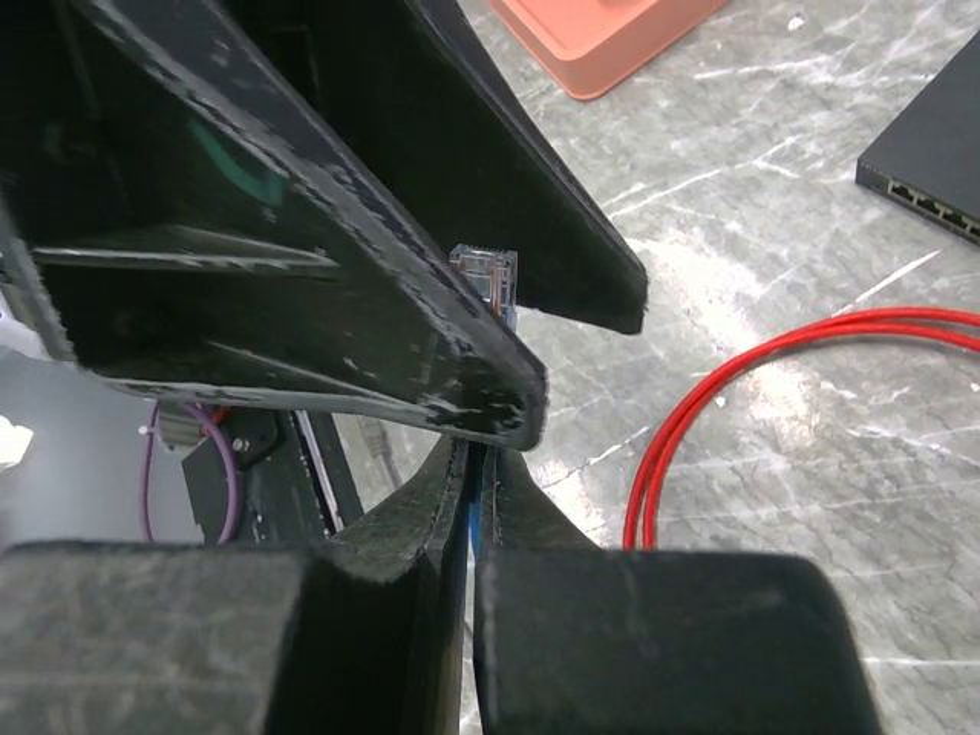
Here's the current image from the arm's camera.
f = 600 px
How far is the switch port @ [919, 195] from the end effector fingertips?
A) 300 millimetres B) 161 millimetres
A
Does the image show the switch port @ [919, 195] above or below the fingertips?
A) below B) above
B
